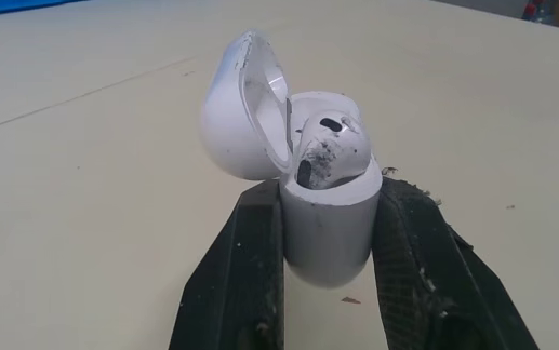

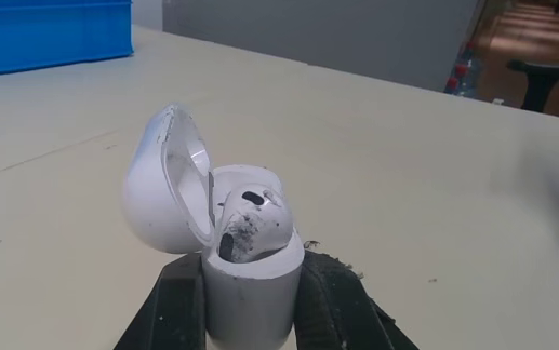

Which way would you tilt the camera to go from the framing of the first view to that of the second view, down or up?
up
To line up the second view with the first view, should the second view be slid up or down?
up
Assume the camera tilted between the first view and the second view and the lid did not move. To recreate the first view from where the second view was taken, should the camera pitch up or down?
down
